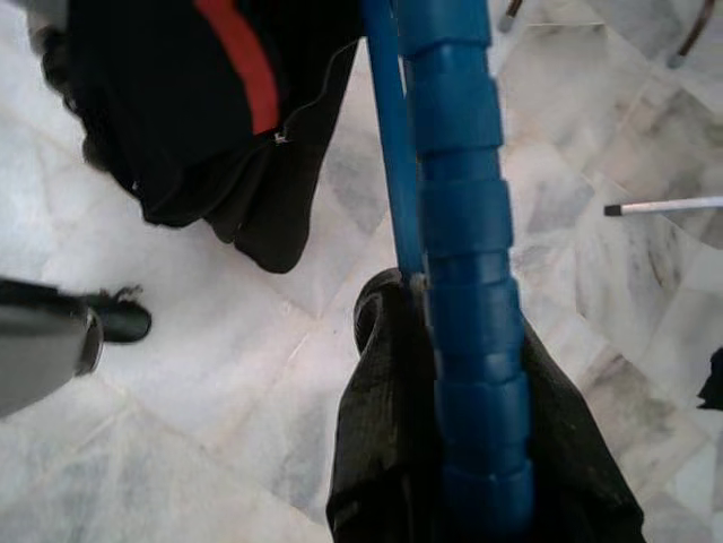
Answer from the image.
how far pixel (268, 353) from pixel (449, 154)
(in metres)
around 0.714 meters
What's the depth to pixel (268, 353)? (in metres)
around 0.738 meters
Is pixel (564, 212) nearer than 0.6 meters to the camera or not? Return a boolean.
false
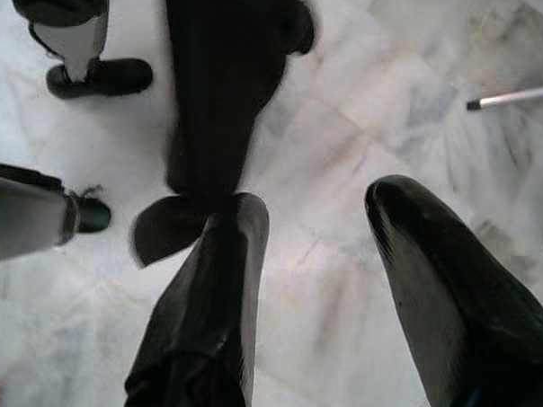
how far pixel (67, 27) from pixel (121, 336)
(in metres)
around 0.541 meters
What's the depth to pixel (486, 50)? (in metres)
around 0.982 meters
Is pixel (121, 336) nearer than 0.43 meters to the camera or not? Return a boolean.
false
